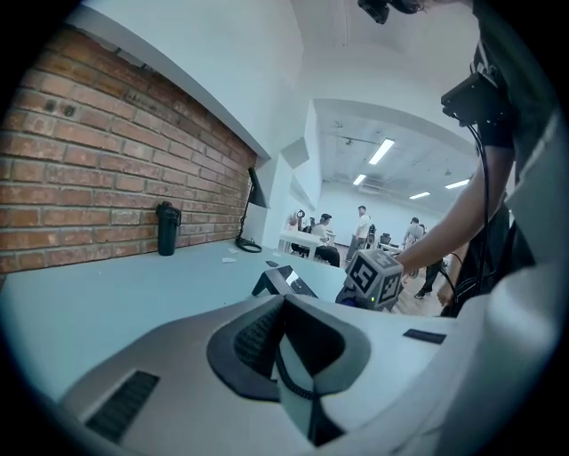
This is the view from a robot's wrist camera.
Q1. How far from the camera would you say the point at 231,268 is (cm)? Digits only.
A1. 51.9

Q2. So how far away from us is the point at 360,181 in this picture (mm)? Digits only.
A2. 4822

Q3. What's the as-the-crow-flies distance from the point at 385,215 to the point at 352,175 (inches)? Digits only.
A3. 82.6

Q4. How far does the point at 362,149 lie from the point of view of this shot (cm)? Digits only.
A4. 326.9

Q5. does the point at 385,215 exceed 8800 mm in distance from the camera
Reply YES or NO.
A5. NO

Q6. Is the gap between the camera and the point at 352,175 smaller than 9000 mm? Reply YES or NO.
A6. YES

